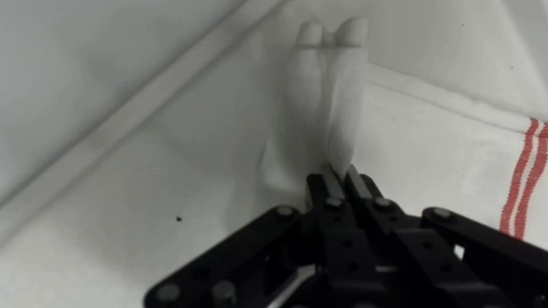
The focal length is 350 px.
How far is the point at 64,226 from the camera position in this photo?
7.50 inches

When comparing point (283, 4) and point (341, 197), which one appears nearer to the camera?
point (341, 197)

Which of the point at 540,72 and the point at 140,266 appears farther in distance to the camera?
the point at 540,72

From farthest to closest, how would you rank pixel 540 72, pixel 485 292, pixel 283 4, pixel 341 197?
pixel 540 72, pixel 283 4, pixel 341 197, pixel 485 292

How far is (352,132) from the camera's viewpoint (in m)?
0.18

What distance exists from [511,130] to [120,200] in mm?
279

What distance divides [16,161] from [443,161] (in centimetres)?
26.5

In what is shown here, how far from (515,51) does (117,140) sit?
0.28m

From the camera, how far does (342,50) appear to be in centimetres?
17.6

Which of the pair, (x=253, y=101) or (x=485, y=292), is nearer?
(x=485, y=292)

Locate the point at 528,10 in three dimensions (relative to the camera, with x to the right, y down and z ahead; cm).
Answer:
(17.7, -10.0, 23.9)

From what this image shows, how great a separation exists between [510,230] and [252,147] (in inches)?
8.65

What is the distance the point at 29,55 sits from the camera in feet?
0.56

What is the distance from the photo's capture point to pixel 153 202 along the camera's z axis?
20.2 cm

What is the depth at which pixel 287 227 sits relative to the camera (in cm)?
11.4

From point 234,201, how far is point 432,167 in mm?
145

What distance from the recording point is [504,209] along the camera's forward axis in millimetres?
269

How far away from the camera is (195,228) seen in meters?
0.21

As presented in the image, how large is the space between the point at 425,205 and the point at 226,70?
6.78 inches

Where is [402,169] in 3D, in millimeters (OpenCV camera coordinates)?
(90, 10, 242)

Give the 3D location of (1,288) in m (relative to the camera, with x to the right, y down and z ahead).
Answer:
(-0.147, 0.073, 0.187)

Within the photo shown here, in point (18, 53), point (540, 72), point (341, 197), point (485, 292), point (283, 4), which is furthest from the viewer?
point (540, 72)

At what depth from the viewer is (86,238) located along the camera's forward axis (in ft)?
0.64
